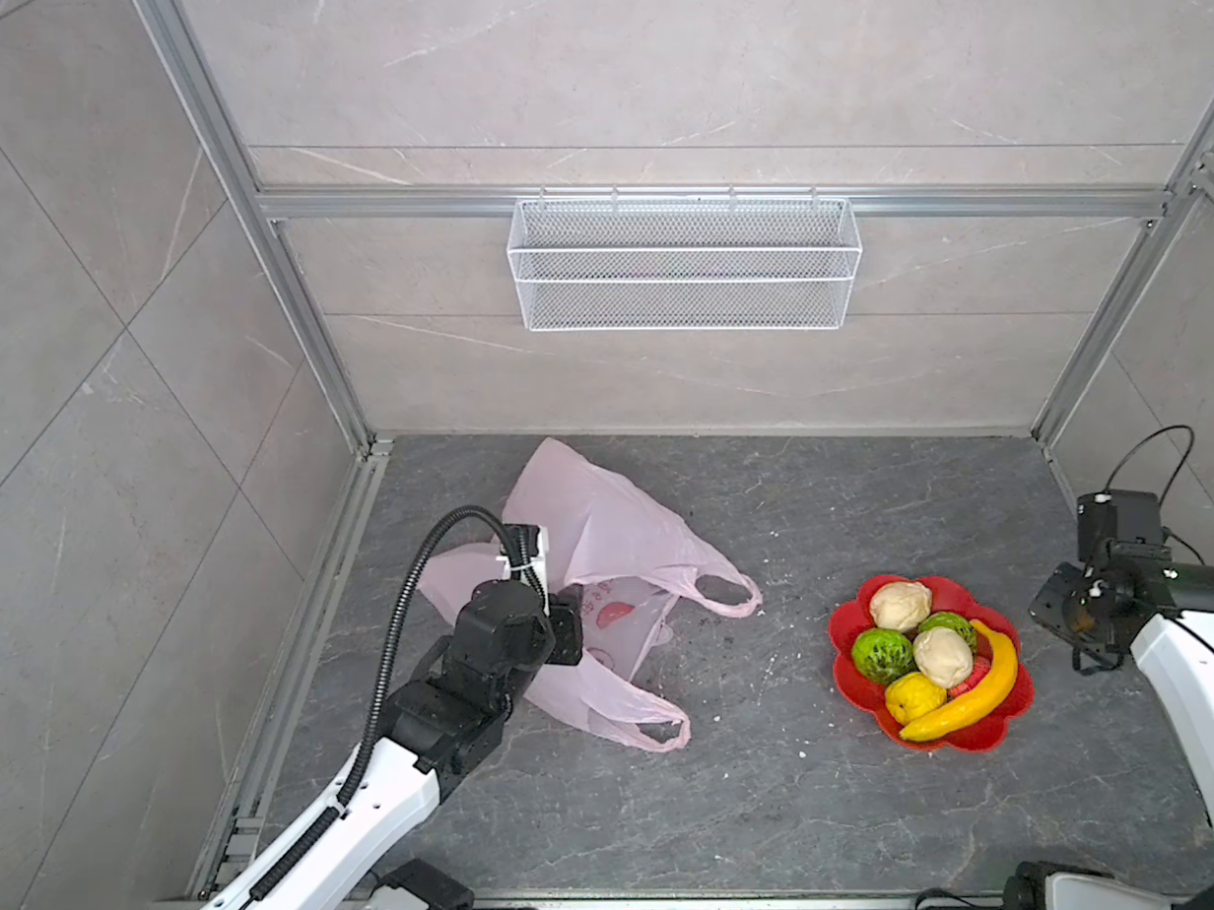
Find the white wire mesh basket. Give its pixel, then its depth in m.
(578, 275), 0.955 m
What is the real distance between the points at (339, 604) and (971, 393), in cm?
104.8
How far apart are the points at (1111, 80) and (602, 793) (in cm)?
103.3
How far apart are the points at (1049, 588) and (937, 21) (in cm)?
62.7
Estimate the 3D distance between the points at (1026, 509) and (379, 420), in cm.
108.0
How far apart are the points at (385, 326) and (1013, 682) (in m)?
1.01
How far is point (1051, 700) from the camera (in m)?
0.93
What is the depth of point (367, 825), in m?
0.48
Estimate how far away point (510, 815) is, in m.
0.84
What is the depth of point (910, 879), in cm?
79.7
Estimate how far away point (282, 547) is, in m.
1.03
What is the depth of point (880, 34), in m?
0.80
